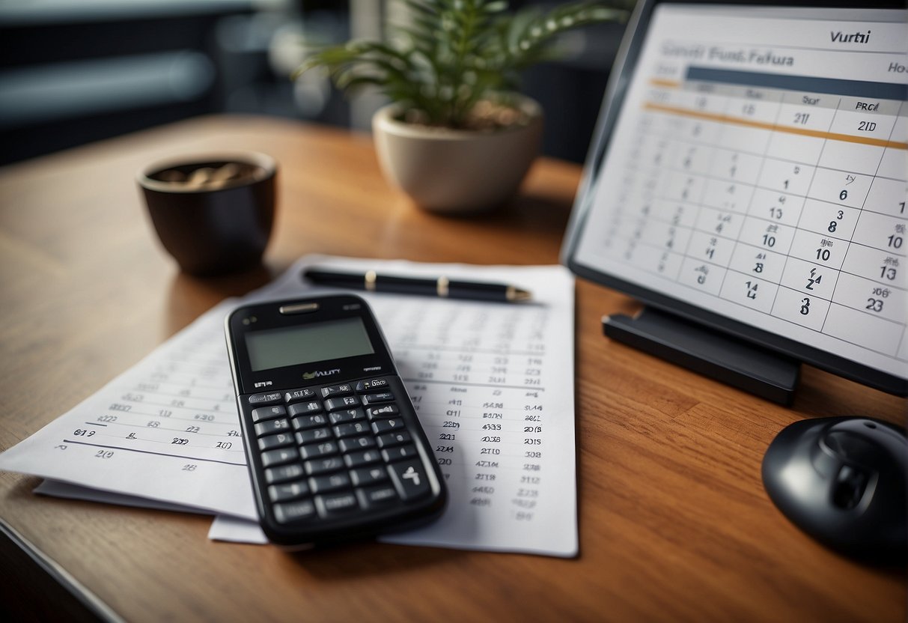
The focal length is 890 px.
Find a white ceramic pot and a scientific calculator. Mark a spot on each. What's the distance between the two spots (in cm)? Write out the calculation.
White ceramic pot: pixel (456, 160), depth ≈ 62.8 cm
Scientific calculator: pixel (327, 422), depth ≈ 41.7 cm
Offset across the image ≈ 17.0 cm
Depth offset = 62.8 - 41.7 = 21.1 cm
Straight-line distance = sqrt(offset across the image^2 + depth offset^2) = sqrt(17.0^2 + 21.1^2) = 27.1 cm
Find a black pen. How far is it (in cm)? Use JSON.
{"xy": [417, 286], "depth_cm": 55.2}
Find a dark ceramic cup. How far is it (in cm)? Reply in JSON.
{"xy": [212, 209], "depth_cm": 54.5}
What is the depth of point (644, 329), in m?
0.498
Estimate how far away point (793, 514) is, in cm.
38.1
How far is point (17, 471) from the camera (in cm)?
40.5
